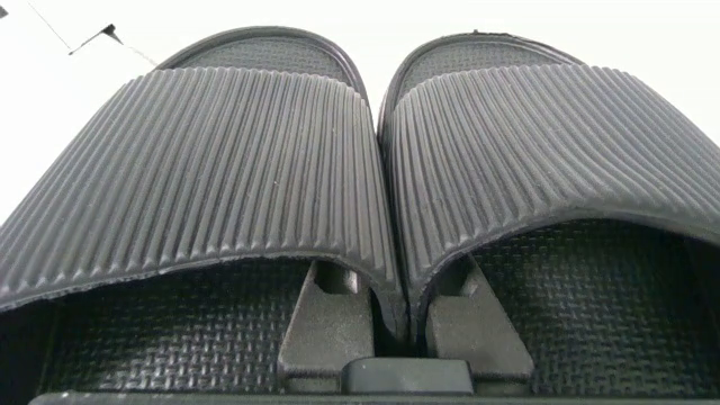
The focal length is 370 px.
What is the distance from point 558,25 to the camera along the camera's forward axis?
37.2cm

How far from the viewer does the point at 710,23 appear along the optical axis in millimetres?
326

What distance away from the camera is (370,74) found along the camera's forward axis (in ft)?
1.153

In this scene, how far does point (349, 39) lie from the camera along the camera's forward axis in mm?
373

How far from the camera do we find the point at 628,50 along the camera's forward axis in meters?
0.351

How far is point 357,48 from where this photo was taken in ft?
1.205

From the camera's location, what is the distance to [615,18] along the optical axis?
362 millimetres

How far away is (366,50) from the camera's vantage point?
1.202 feet

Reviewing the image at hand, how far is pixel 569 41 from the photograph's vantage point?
35.9cm
